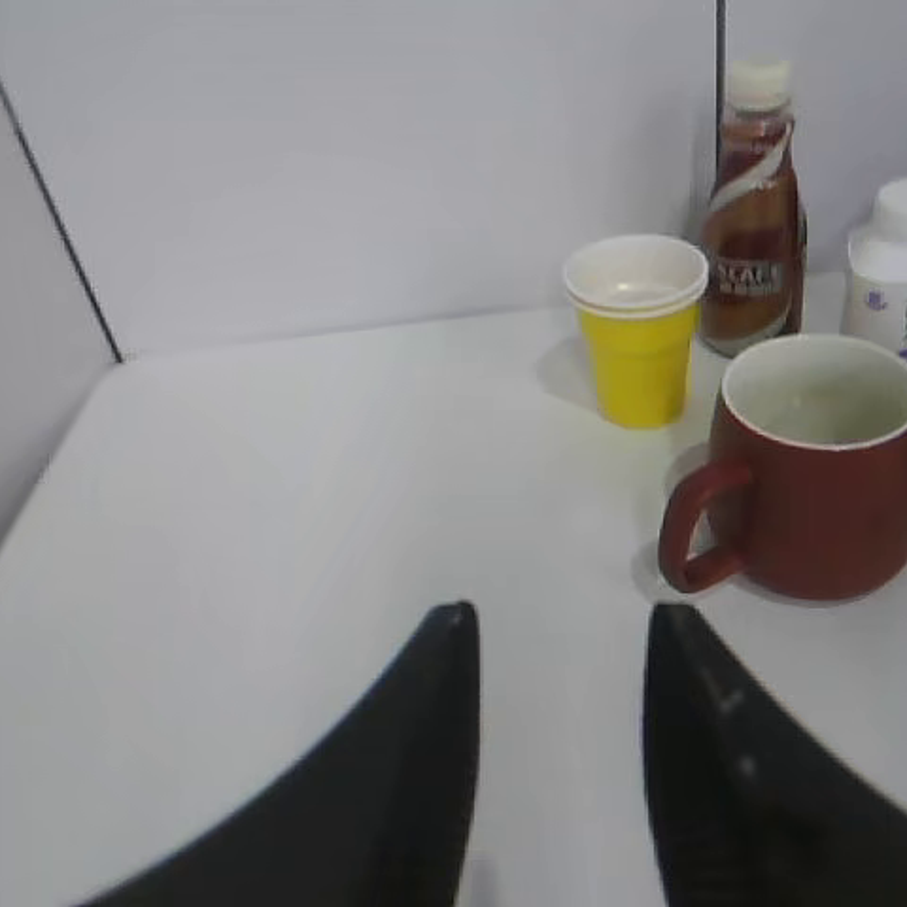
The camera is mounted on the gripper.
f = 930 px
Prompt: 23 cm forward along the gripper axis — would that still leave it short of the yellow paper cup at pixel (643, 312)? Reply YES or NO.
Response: YES

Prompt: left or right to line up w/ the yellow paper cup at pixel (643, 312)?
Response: Right

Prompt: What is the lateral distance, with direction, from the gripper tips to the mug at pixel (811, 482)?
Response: 9.8 cm to the right

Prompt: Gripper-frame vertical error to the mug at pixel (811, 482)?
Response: 6.9 cm down

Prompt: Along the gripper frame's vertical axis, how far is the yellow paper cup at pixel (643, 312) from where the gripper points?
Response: 3.3 cm down

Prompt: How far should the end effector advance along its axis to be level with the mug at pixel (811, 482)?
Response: 21.6 cm

